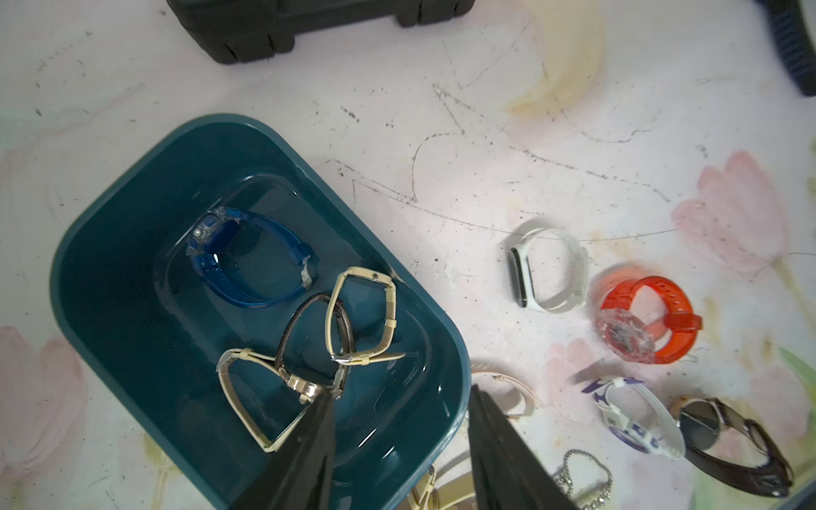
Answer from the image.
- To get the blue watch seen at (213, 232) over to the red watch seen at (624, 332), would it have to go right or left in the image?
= right
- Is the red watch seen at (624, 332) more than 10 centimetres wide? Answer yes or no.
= No.
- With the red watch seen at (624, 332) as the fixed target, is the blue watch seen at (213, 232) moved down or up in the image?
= down
